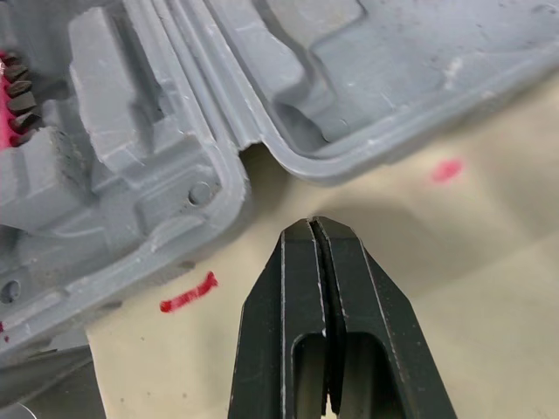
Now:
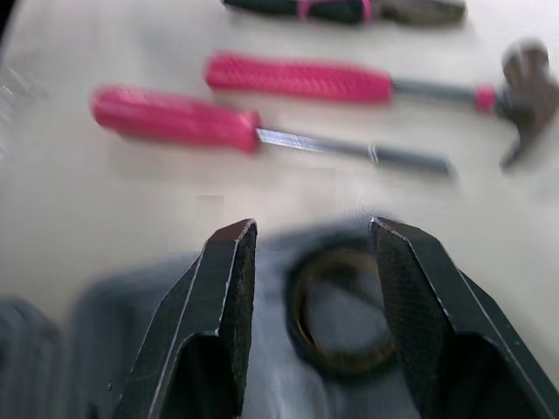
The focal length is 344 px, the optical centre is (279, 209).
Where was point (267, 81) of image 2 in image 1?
out of view
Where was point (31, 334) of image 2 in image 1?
out of view
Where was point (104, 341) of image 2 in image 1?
out of view
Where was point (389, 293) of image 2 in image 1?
on the gripper
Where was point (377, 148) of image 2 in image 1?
out of view
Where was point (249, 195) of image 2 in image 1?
out of view
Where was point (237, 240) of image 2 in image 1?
on the gripper
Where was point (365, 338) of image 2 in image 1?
out of view
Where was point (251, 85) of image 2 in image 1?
out of view
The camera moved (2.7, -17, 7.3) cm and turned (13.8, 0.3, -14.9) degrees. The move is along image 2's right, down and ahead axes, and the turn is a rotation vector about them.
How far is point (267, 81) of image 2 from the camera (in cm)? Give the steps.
Match in image 1: out of view, so can't triangulate
Estimated depth ≈ 18.0 cm
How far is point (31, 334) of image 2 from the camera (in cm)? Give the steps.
Match in image 1: out of view, so can't triangulate
Estimated depth ≈ 10.9 cm
